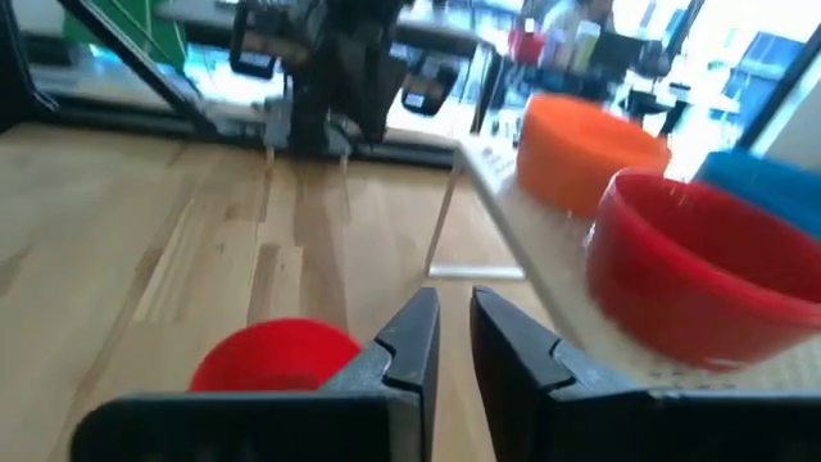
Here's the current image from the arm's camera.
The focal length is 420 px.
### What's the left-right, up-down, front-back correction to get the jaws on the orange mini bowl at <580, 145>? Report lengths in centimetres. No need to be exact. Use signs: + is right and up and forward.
(10, 1, 19)

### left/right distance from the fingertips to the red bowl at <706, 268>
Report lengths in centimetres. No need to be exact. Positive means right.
11

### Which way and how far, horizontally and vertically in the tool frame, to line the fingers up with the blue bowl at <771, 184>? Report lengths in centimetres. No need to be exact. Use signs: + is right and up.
(26, -2)

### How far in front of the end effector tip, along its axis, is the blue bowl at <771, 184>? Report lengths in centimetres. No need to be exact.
21

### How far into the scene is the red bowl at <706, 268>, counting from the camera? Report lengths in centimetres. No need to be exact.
17

